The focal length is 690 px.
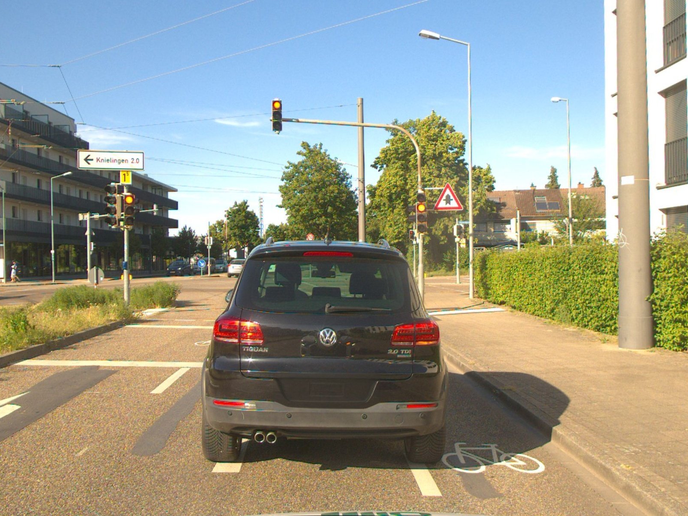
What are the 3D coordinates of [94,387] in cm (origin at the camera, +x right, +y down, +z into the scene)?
(-298, 147, 828)

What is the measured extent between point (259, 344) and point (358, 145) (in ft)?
157

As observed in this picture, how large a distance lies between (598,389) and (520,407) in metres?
1.02

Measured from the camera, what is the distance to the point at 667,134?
1781 centimetres

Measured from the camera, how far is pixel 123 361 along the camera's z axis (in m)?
10.3

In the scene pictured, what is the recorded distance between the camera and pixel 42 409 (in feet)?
22.6

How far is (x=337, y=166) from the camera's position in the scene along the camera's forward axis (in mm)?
66579

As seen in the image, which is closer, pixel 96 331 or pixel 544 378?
pixel 544 378

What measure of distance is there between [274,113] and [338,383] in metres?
15.4

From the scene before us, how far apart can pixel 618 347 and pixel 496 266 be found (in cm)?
979

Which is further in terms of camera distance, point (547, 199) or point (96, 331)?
point (547, 199)

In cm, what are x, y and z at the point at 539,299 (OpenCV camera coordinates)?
(466, 94, 1664)

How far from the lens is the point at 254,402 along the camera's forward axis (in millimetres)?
4760

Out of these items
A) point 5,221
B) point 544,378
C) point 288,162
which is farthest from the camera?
point 288,162

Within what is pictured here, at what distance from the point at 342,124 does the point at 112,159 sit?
6.43 metres

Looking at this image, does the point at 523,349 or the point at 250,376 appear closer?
the point at 250,376

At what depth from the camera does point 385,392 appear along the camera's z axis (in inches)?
181

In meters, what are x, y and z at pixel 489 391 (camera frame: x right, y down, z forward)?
(1.76, 1.54, 8.41)

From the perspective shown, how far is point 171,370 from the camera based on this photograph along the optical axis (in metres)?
9.56

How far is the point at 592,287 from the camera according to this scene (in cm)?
1331

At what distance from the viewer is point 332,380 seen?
15.1 ft

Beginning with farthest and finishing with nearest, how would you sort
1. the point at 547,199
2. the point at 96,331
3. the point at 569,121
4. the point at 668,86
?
the point at 547,199 → the point at 569,121 → the point at 668,86 → the point at 96,331

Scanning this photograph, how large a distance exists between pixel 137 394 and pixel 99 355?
3.30 m
